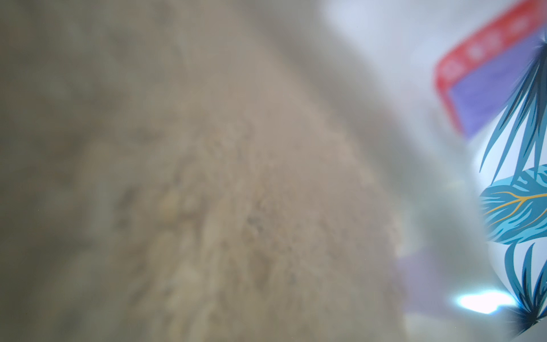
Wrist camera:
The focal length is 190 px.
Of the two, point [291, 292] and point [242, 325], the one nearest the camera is point [242, 325].
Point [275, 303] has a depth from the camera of 0.087 m.
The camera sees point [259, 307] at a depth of 0.083 m.
